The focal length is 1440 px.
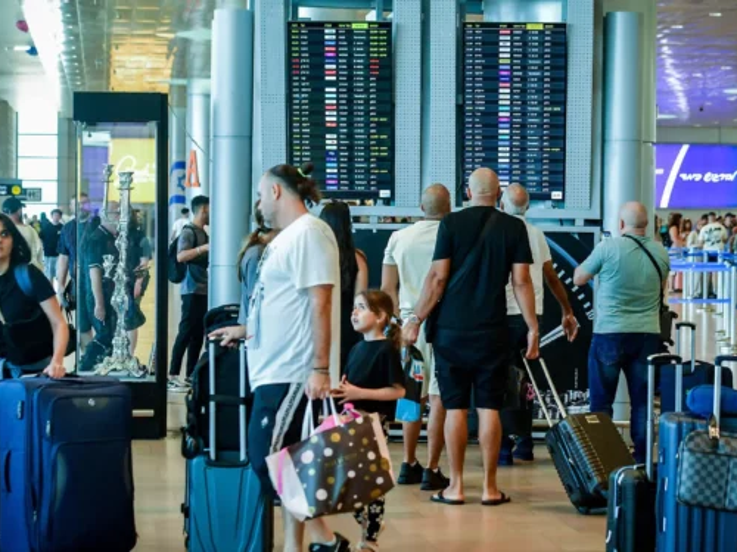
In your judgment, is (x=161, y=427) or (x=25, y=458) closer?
(x=25, y=458)

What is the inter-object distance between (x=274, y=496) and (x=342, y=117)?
453 cm

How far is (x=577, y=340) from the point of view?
9.34 meters

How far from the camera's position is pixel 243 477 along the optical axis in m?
5.48

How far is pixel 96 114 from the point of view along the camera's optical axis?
8.95m

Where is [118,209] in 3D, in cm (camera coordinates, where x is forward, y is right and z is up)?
(965, -166, 44)

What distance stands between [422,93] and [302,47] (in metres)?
0.83

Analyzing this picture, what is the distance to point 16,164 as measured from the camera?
2119 inches

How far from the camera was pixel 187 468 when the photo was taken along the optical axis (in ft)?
18.6

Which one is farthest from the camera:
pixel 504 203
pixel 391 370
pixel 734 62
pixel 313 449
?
pixel 734 62

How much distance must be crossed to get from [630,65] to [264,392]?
5.26 metres

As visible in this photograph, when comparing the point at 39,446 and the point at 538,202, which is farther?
the point at 538,202

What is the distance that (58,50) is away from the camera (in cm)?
2910

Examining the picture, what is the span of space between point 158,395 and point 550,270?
2.88 meters

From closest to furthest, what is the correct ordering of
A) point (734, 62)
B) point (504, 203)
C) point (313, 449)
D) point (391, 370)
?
point (313, 449) → point (391, 370) → point (504, 203) → point (734, 62)

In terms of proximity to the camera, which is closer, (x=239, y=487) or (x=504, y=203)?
(x=239, y=487)

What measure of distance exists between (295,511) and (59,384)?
3.79 feet

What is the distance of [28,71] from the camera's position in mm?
38514

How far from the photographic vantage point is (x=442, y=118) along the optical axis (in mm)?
9318

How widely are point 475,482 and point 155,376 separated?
8.33ft

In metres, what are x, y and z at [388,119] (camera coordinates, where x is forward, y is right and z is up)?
(9.36, 0.13, 1.02)

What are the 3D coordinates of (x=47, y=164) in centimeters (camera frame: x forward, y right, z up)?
(5427, -1200, 419)

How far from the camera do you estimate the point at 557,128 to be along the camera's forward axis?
30.9 feet
